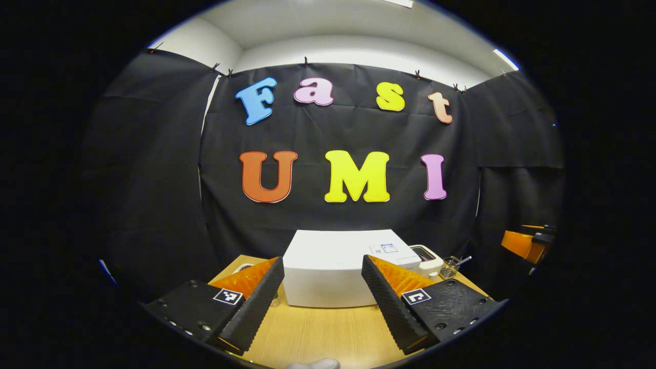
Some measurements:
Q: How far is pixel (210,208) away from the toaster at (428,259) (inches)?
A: 41.0 in
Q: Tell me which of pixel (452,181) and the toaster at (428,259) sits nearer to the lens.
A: the toaster at (428,259)
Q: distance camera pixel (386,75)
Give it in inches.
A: 29.7 in
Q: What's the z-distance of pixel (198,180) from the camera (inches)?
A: 26.2 in
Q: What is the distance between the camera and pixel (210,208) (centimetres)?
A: 71.8 cm
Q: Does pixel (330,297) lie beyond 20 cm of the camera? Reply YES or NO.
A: YES
